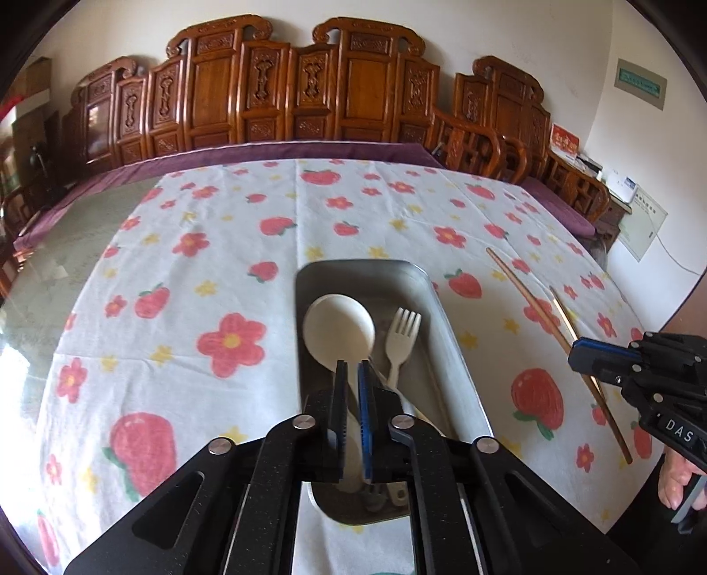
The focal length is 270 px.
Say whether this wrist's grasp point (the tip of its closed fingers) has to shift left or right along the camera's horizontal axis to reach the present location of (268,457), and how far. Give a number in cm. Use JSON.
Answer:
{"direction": "left", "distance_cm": 2.3}

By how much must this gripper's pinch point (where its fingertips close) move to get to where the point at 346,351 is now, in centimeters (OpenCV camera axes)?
(-0.5, 0.5, 8.2)

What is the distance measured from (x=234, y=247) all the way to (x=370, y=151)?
0.875 metres

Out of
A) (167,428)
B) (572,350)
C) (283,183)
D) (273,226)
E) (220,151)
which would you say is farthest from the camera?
(220,151)

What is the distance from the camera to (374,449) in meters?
0.072

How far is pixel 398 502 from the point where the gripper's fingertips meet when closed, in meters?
0.118

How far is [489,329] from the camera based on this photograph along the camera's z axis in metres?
0.284

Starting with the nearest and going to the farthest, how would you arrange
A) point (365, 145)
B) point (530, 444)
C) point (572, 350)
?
point (572, 350) < point (530, 444) < point (365, 145)

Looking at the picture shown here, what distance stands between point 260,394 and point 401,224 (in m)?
0.320

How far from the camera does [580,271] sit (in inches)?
16.36

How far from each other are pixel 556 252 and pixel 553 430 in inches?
15.79

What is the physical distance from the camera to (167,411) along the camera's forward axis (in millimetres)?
181

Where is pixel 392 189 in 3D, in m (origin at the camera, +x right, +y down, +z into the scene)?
(0.077, -0.218, 0.496)

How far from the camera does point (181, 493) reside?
1.83 inches

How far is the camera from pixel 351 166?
1.836ft

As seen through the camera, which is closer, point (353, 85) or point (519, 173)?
point (519, 173)

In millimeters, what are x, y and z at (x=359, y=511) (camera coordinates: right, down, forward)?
(5, 151, 153)

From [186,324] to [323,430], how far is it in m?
0.231

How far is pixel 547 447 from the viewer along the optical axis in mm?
189

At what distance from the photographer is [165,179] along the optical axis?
0.478 meters

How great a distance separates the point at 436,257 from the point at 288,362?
0.244 meters

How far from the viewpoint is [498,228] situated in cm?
45.8

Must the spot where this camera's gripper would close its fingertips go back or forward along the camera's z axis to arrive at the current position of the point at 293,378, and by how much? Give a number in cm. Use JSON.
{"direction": "forward", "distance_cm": 9.3}

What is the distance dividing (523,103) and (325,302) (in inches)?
66.90

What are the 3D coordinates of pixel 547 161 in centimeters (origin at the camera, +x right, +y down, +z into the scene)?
(118.0, -85.0, 117.5)

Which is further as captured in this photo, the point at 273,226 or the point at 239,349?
the point at 273,226

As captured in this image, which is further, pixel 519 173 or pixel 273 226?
pixel 519 173
